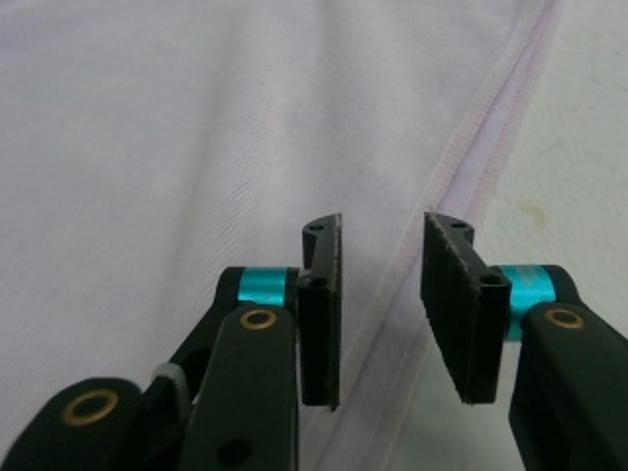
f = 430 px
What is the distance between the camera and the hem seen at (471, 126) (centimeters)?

15.7 centimetres.

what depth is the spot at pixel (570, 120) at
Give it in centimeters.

15.3 centimetres.

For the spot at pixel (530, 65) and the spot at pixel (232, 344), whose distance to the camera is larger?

The spot at pixel (530, 65).

